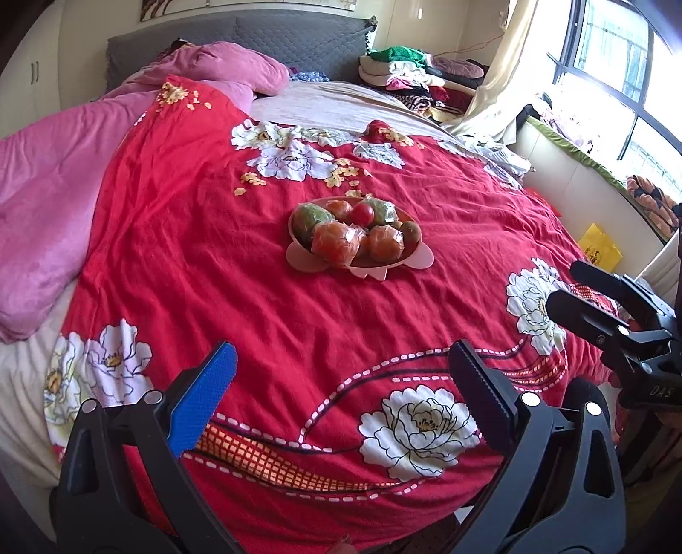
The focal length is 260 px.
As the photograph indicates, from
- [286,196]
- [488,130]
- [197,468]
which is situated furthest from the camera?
[488,130]

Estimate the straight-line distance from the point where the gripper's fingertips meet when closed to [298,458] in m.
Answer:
0.097

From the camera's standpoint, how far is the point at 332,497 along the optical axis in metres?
0.134

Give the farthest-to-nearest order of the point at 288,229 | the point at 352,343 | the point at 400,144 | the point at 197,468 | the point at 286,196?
1. the point at 400,144
2. the point at 286,196
3. the point at 288,229
4. the point at 352,343
5. the point at 197,468

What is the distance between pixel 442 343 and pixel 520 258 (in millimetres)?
202

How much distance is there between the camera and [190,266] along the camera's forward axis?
0.784ft

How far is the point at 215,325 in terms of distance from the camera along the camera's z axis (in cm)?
19.5

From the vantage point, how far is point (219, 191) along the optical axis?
12.79 inches

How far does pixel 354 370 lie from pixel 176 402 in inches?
6.18

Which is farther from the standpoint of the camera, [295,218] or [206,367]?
[295,218]

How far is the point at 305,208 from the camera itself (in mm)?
283

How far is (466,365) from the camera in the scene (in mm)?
91

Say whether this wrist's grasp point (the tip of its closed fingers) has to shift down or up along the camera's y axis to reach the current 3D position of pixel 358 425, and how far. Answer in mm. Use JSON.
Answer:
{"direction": "down", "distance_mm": 79}

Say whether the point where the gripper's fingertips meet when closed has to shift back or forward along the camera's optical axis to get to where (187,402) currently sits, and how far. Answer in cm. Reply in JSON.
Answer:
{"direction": "back", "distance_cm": 6.3}

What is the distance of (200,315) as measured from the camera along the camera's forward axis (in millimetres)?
199

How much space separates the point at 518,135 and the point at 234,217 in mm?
2154

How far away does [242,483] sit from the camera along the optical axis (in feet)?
0.422

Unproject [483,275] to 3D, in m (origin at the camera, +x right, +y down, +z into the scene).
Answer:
(0.171, 0.002, 0.282)

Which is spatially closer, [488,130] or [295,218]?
[295,218]

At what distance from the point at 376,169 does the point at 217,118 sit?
31.6cm

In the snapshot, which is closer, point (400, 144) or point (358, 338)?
point (358, 338)

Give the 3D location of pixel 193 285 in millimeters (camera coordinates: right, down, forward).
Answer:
(-140, 12, 222)

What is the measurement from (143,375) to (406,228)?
29.8 centimetres

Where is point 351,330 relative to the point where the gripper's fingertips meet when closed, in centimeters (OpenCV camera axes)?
(1.0, 1.6, 9.7)

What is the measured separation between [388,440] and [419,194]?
0.354 meters

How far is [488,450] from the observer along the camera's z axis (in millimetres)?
163

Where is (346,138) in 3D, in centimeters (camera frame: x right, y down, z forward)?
(1.4, -32.1, 56.9)
